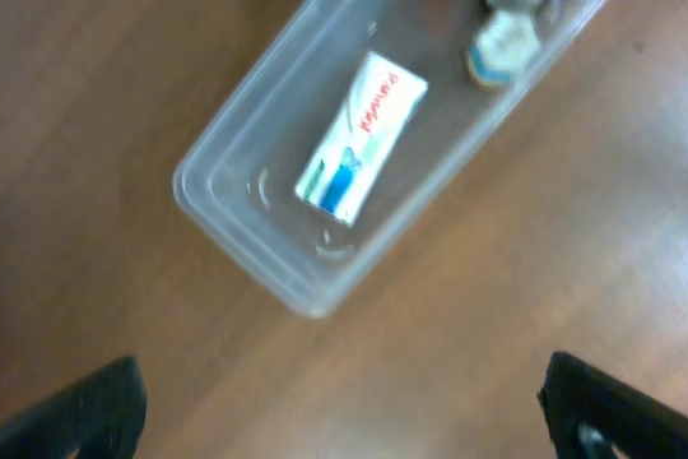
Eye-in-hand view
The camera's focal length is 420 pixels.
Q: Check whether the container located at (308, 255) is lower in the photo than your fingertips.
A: no
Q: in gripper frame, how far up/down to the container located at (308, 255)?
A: 0.103 m down
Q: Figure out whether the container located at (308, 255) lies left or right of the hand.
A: left
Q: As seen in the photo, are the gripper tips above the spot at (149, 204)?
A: no
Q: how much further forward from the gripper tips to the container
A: about 0.238 m
